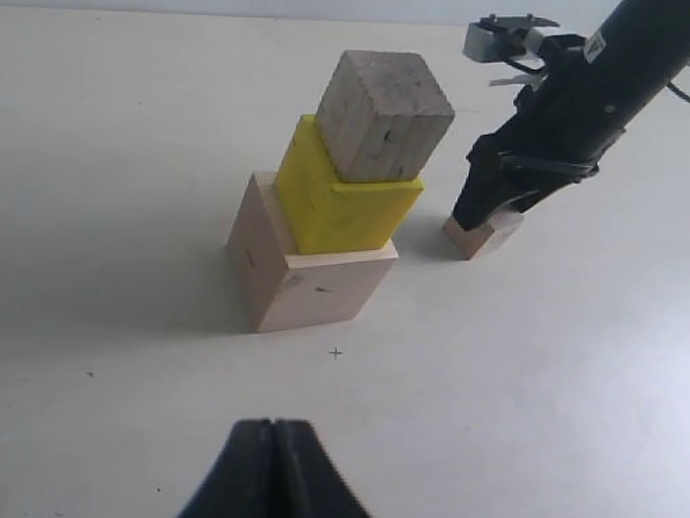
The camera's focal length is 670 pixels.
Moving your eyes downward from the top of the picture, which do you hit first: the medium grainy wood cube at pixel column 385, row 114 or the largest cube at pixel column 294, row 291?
the medium grainy wood cube
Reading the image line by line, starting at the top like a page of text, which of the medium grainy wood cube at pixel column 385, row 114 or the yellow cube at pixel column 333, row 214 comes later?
the yellow cube
